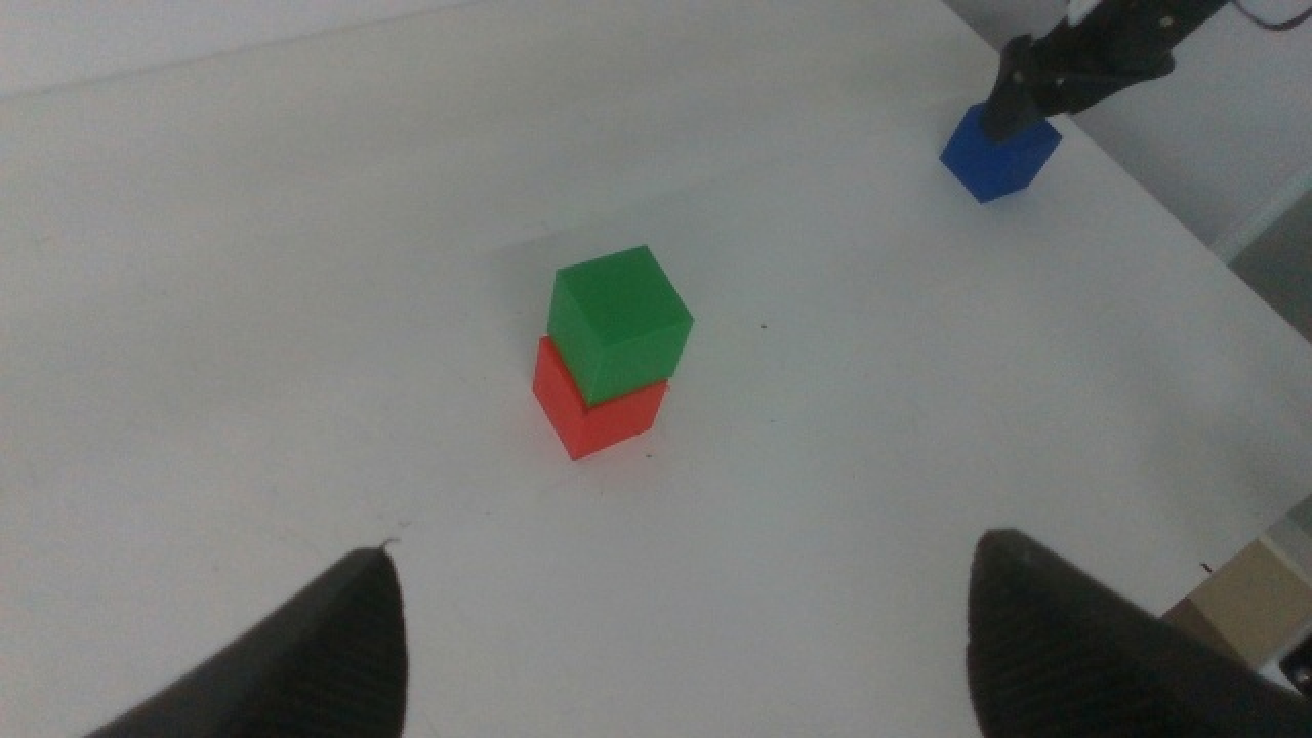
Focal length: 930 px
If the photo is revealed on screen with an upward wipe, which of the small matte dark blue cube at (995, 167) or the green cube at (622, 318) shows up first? the green cube
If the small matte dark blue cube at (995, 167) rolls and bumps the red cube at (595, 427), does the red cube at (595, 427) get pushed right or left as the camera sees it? left
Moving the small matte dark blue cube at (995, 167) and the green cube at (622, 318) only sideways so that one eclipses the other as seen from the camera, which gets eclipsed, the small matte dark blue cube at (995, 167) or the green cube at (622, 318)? the small matte dark blue cube
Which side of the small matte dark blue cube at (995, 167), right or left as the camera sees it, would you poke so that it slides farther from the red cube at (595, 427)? left
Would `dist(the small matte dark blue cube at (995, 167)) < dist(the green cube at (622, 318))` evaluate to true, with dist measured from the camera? no
